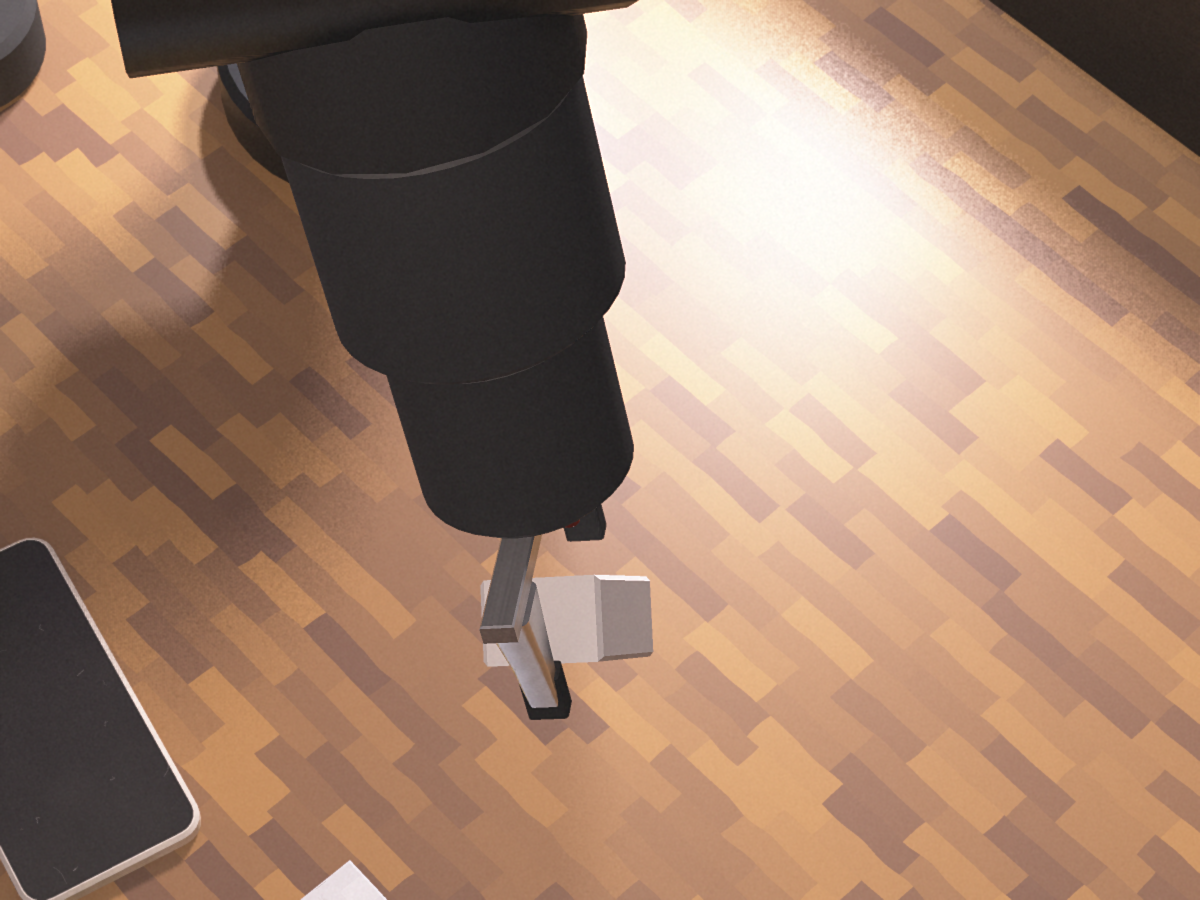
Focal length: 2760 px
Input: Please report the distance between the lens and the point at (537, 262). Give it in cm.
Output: 64.0 cm
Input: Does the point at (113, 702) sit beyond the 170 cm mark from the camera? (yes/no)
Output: no
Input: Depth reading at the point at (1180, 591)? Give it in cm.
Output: 107.8 cm
